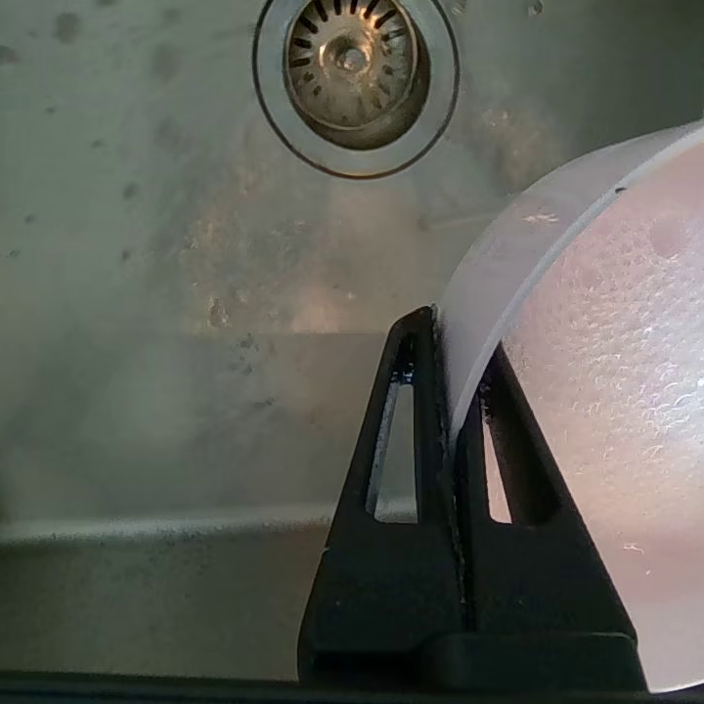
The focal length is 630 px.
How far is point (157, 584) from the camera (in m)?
0.335
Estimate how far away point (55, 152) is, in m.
0.317
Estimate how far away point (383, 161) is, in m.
0.363
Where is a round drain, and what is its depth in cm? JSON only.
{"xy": [357, 69], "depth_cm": 34.5}
